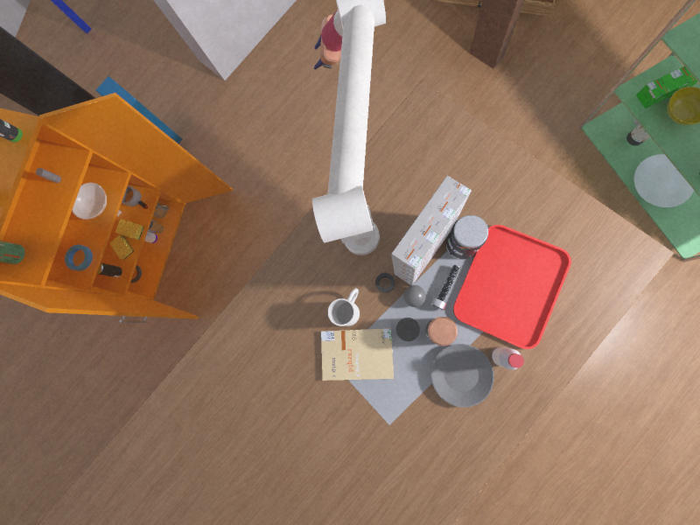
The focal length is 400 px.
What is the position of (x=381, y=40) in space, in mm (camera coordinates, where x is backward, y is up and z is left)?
(-2211, 1213, -175)

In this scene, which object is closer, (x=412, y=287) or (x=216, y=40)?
(x=412, y=287)

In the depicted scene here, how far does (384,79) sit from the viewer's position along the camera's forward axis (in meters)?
2.17

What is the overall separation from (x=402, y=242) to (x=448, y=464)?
1.912 feet

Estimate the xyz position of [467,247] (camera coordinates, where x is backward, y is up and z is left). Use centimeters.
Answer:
(-91.4, 3.5, -26.6)

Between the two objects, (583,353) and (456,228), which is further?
(583,353)

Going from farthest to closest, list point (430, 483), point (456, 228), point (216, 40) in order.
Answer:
point (216, 40) > point (430, 483) > point (456, 228)

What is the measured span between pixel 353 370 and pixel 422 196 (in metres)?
0.50

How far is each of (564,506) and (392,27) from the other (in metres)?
2.48

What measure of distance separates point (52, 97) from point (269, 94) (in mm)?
1069

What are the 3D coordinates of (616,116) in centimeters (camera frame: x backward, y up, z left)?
(-197.3, 71.1, -130.0)

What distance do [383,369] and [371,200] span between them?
0.45 meters

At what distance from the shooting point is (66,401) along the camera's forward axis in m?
2.12

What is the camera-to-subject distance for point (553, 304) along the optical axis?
995mm

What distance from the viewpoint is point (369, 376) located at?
102.7cm

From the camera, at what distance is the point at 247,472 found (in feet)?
3.42

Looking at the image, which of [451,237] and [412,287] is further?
[412,287]

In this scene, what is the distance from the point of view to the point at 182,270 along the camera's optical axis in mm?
2147

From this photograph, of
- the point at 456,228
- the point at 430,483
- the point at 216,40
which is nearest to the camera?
the point at 456,228

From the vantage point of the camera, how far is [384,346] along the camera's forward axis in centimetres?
103.4

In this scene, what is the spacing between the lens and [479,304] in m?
1.03

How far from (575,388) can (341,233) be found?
1.68 m

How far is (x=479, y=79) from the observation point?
2.10m
